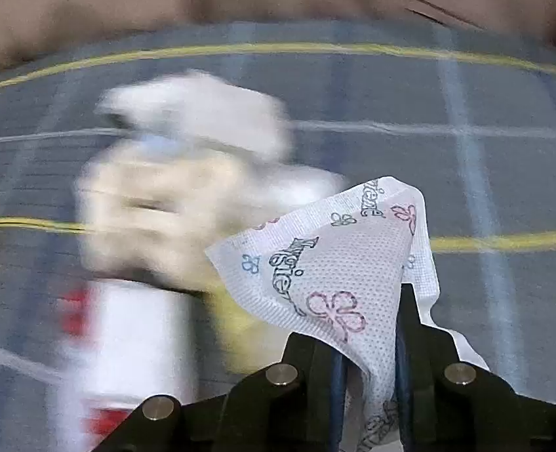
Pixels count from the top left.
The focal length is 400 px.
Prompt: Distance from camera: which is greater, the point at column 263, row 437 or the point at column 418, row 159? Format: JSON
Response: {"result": "point at column 418, row 159"}

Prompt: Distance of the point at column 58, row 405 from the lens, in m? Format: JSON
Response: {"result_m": 0.205}

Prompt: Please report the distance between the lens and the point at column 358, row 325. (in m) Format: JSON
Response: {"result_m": 0.097}

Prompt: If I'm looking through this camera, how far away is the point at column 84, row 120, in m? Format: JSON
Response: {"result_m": 0.368}

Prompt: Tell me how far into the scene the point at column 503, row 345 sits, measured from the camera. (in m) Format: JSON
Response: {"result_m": 0.188}

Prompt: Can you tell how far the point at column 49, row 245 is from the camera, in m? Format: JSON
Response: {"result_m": 0.281}

